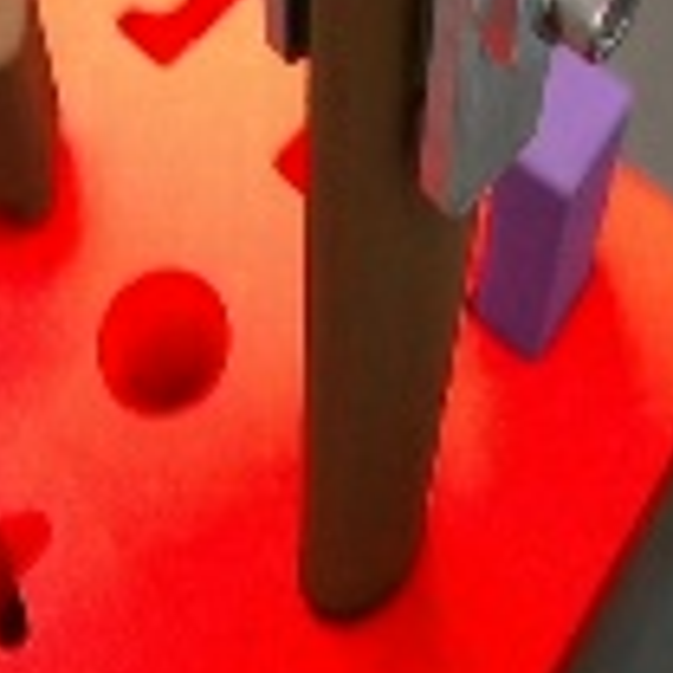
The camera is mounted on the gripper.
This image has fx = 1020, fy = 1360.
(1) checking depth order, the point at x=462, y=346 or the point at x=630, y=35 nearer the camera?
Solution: The point at x=462, y=346.
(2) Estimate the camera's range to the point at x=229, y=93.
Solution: About 0.31 m.
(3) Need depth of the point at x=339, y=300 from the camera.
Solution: About 0.17 m.
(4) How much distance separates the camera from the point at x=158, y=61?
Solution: About 0.34 m.
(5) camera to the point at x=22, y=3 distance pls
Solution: About 0.26 m.
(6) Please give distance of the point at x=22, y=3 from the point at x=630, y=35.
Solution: About 0.24 m.
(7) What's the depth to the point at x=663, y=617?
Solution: About 0.29 m.
